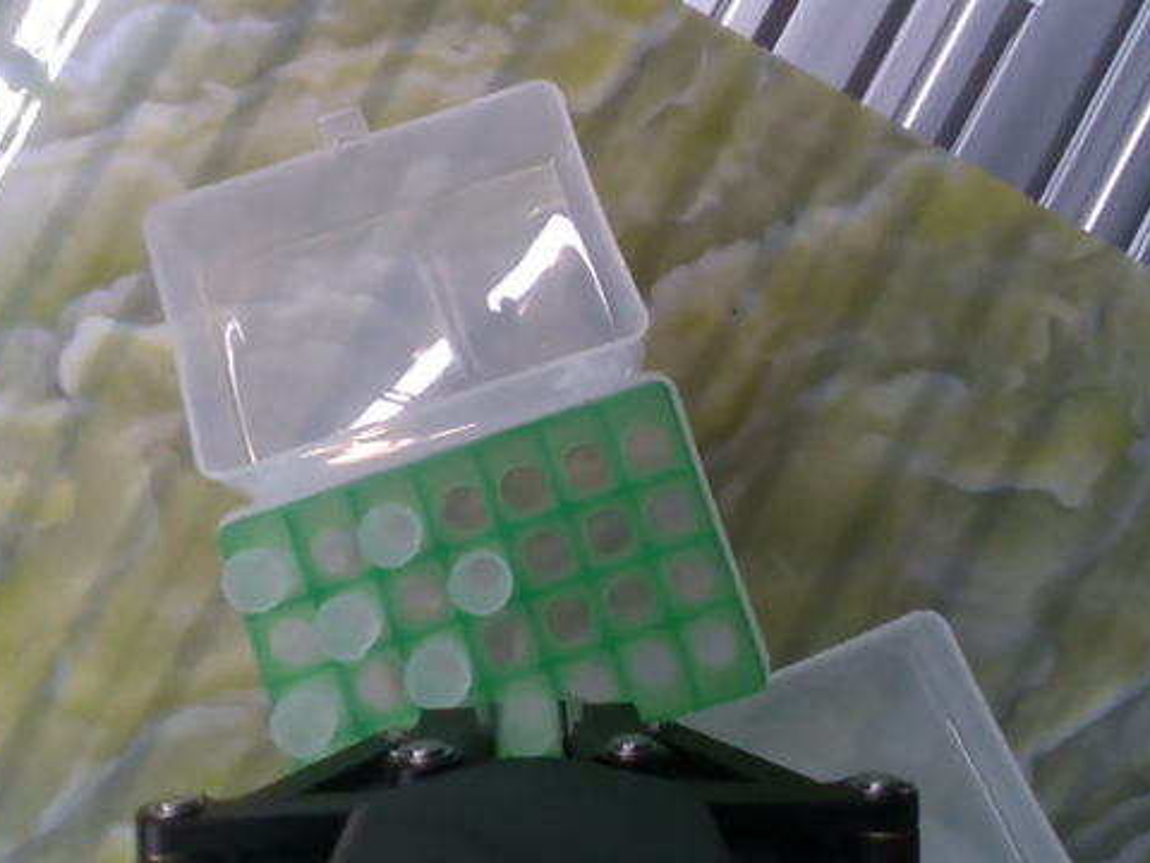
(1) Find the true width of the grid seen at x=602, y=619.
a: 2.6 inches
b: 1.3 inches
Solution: a
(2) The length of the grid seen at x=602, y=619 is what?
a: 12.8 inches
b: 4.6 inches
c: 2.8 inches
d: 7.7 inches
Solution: b
